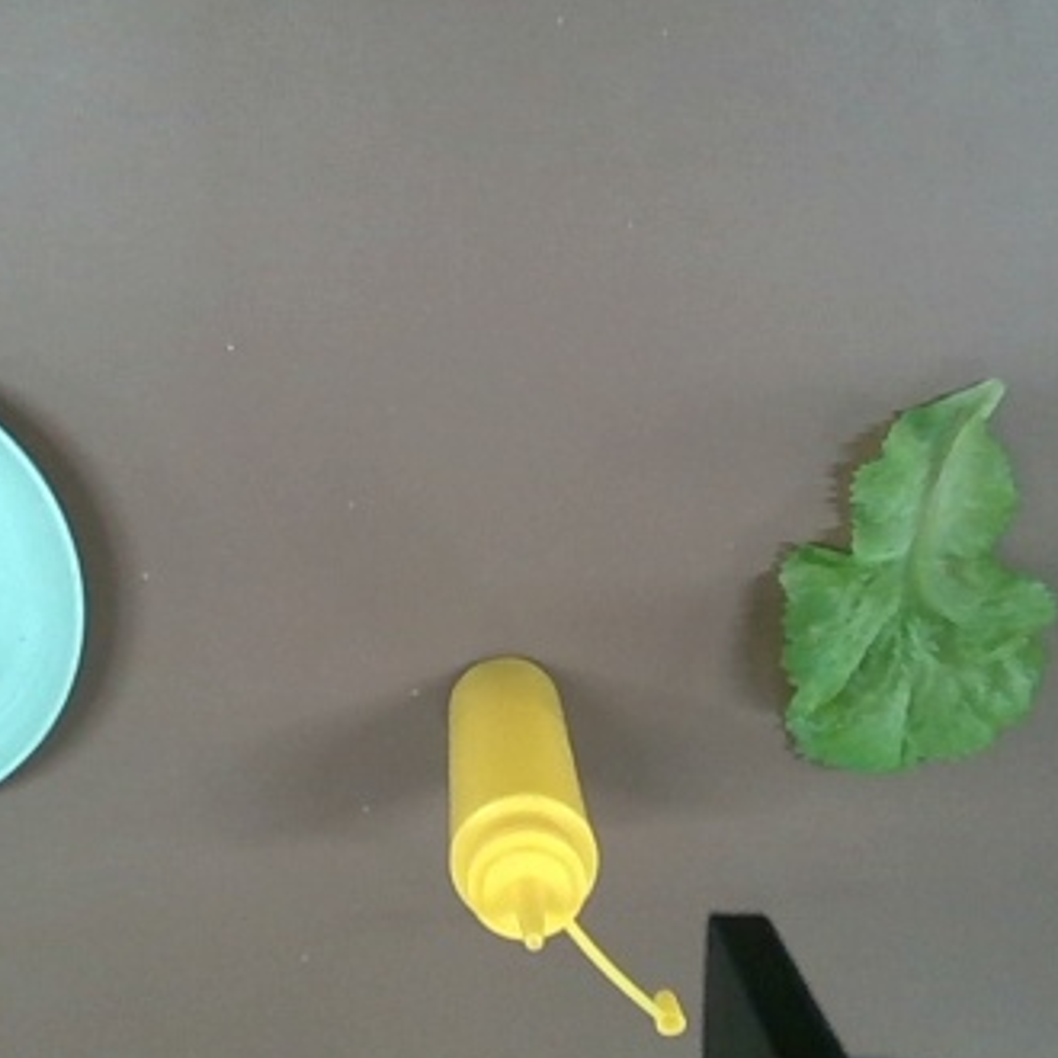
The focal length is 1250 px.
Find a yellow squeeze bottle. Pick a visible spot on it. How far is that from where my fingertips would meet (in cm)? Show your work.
Where the fingertips would meet: pixel (351, 941), depth ≈ 16.4 cm
Yellow squeeze bottle: pixel (524, 844), depth ≈ 38.0 cm
Ahead = object depth - fingertip depth = 38.0 - 16.4 = 21.6 cm
Right of the fingertips ≈ 3.9 cm
Down from the fingertips ≈ 4.9 cm
Total distance = sqrt(ahead^2 + right^2 + down^2) = sqrt(21.6^2 + 3.9^2 + 4.9^2) = 22.5 cm
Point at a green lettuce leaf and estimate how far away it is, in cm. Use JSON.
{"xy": [915, 642], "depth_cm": 51.4}
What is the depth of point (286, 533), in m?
0.514
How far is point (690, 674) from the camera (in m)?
0.528
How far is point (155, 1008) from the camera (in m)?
0.566
